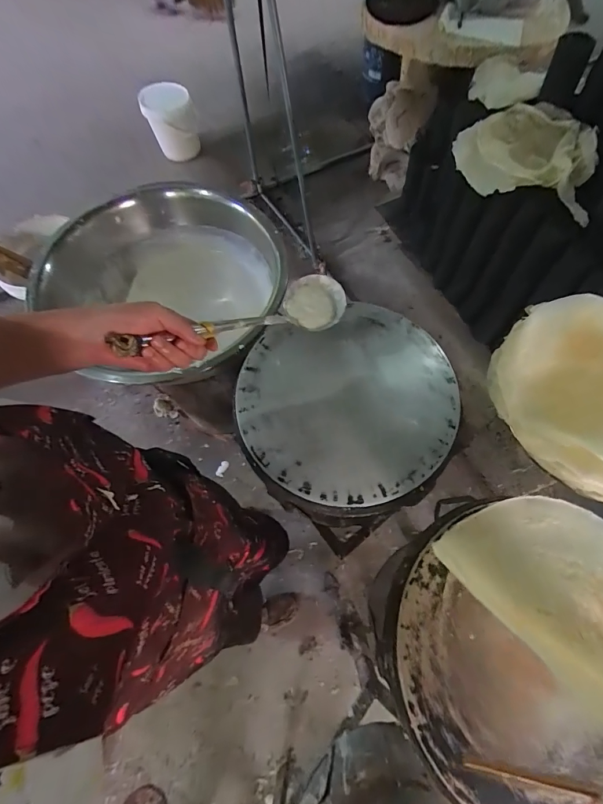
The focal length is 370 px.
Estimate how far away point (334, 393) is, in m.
0.64
